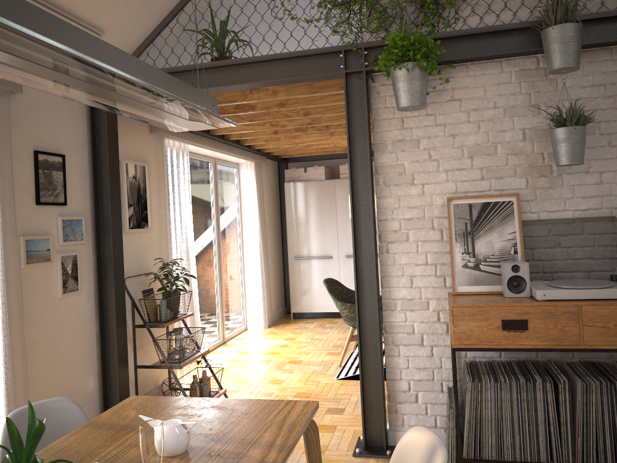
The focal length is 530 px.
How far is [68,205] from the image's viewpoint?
3.54 meters

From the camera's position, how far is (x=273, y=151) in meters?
7.12

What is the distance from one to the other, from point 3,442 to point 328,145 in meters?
5.52

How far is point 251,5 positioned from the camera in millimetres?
4325

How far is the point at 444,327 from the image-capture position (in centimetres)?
327

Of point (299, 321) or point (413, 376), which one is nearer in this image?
point (413, 376)

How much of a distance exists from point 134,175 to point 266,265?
10.6 ft

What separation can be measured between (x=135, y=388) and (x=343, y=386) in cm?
171

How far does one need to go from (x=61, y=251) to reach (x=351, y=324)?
280 centimetres

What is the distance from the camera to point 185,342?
4265 millimetres

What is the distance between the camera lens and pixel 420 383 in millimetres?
3300

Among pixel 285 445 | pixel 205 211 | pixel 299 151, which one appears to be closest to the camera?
pixel 285 445

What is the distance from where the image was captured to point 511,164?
10.5 feet

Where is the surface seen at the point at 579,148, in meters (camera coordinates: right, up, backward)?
(1.46, 0.32, -2.88)

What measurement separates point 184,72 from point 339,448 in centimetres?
266

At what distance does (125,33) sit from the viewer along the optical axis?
11.6ft

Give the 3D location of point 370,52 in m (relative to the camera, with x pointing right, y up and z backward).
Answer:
(0.39, 0.98, -3.35)

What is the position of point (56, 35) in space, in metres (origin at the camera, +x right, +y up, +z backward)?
(-0.57, 0.39, -1.22)

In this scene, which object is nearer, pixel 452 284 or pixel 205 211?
pixel 452 284

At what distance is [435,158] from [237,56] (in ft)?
7.72

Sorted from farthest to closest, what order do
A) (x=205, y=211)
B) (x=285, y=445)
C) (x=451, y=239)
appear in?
(x=205, y=211), (x=451, y=239), (x=285, y=445)

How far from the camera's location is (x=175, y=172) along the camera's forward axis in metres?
4.92

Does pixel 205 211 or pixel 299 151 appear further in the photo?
pixel 299 151
